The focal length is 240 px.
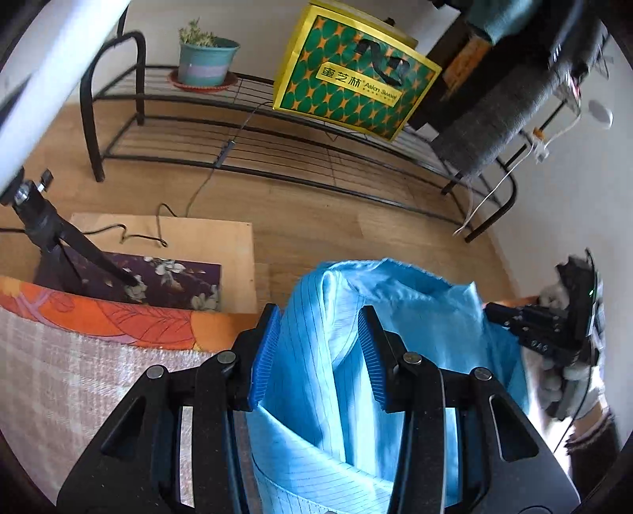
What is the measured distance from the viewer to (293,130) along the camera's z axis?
838 millimetres

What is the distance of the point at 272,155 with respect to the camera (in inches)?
29.00

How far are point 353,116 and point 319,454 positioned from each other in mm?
607

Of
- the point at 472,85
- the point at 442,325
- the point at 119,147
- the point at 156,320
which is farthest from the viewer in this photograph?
the point at 119,147

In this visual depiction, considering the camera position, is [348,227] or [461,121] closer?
[461,121]

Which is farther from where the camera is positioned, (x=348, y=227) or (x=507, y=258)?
(x=507, y=258)

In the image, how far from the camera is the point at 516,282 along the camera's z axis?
1.004 metres

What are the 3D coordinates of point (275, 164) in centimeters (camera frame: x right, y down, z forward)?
(-12.9, -26.7, 71.9)

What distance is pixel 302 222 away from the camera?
0.666 metres

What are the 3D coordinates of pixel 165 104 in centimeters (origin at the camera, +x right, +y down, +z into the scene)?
(-58.1, -56.1, 67.3)

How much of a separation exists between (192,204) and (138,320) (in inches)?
19.44

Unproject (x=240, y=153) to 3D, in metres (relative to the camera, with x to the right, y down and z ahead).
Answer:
(-0.239, -0.300, 0.686)

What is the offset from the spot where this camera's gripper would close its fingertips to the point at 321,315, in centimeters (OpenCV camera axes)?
(0.3, 0.5, 1.4)

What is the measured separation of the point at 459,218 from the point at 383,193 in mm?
543

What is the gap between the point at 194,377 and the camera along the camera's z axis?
6.7cm

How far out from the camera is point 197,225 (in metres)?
0.394

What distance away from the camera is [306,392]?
0.126m

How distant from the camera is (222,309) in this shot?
13.27 inches

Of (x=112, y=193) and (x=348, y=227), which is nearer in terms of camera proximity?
(x=112, y=193)

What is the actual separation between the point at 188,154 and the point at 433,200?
1.046m

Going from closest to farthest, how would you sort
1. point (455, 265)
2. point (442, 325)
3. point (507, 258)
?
point (442, 325) < point (455, 265) < point (507, 258)

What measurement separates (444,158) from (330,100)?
0.310 m

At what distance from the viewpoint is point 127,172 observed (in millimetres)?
507

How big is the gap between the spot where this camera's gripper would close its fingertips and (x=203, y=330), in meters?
0.080

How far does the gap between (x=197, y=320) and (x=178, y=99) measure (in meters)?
0.506

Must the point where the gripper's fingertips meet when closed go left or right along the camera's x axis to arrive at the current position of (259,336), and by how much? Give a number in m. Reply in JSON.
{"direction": "left", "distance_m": 0.022}

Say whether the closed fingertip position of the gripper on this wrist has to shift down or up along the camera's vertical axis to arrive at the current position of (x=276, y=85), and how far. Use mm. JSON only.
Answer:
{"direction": "up", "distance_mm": 398}
